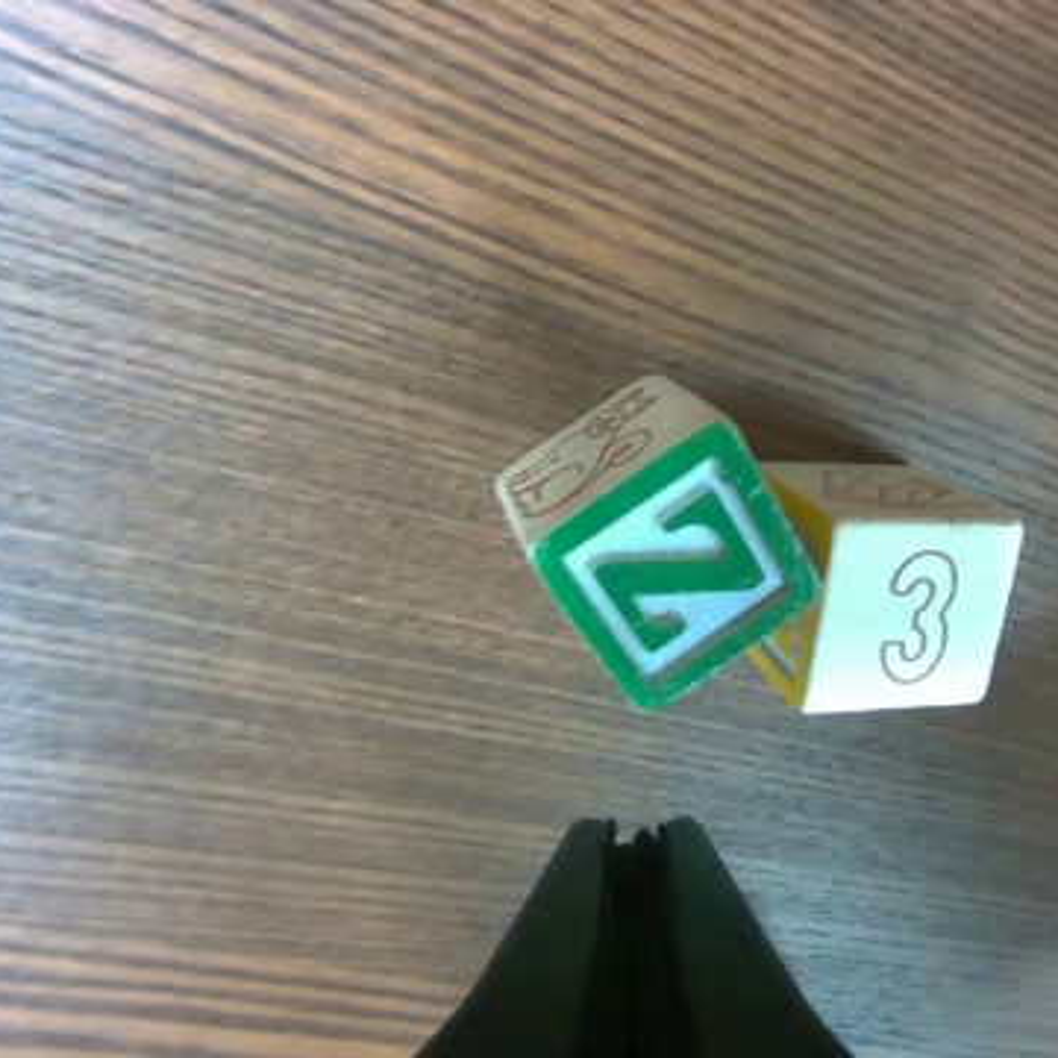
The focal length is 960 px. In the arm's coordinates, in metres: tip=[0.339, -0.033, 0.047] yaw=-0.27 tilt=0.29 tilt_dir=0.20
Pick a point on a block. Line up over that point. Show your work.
Block: pixel (653, 530)
Where the gripper would land: (541, 625)
Offset right in the picture ≈ 0.011 m
Offset up in the picture ≈ 0.026 m
Picture right, in the arm's axes = (cos(yaw), sin(yaw)) = (cos(-0.27), sin(-0.27)) = (0.964, -0.267)
Picture up, in the arm's axes = (-sin(yaw), cos(yaw)) = (0.267, 0.964)
Move = offset right * picture right + offset up * picture up = 0.011 * (0.964, -0.267) + 0.026 * (0.267, 0.964) = (0.018, 0.022) m
New position = tip + move = (0.339, -0.033) + (0.018, 0.022) = (0.357, -0.011) m
Length of the move = sqrt(0.018^2 + 0.022^2) = 0.028 m
Lined up before the move (within 0.02 m)? 0.028 >= 0.02, so no
